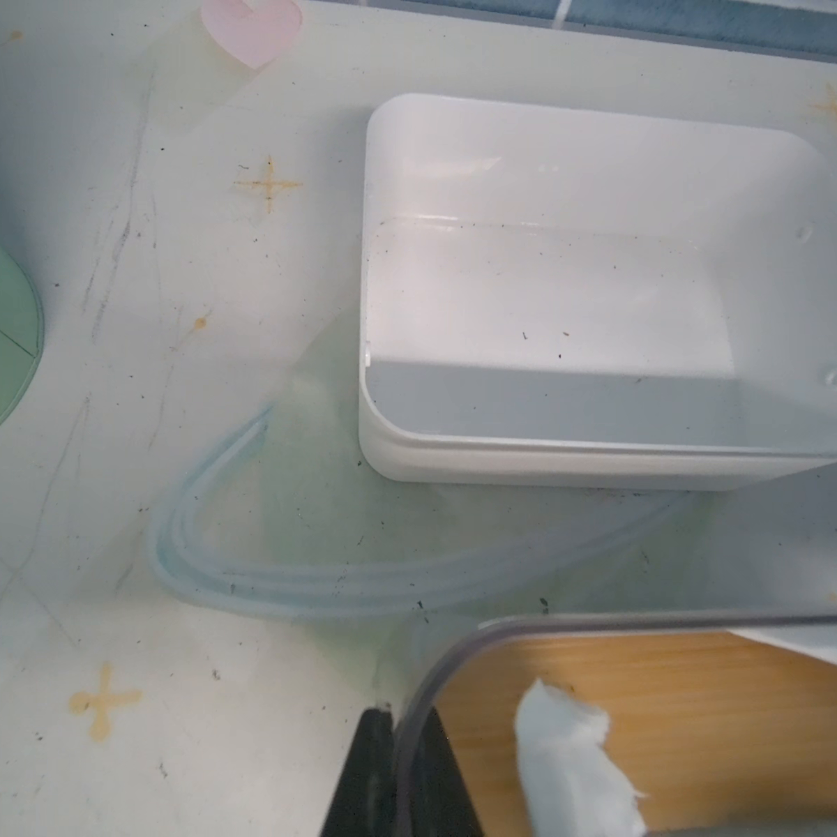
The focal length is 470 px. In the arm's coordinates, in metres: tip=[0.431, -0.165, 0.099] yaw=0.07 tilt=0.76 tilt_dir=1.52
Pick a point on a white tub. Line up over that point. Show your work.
White tub: pixel (617, 321)
Where the gripper would land: (372, 657)
Gap right in the image ≈ 0.116 m
Gap up in the image ≈ 0.139 m
Image right, in the arm's axes = (cos(yaw), sin(yaw)) = (cos(0.07), sin(0.07)) = (0.998, 0.070)
Image up, in the arm's axes = (-sin(yaw), cos(yaw)) = (-0.070, 0.998)
Move = gap right × image right + gap up × image up = 0.116 × (0.998, 0.070) + 0.139 × (-0.070, 0.998) = (0.106, 0.147) m
Target = tip + move = (0.431, -0.165) + (0.106, 0.147) = (0.537, -0.018) m
Distance to move = √(0.106² + 0.147²) = 0.181 m
Already lined up (within 0.02 m)? 0.181 ≥ 0.02, so no
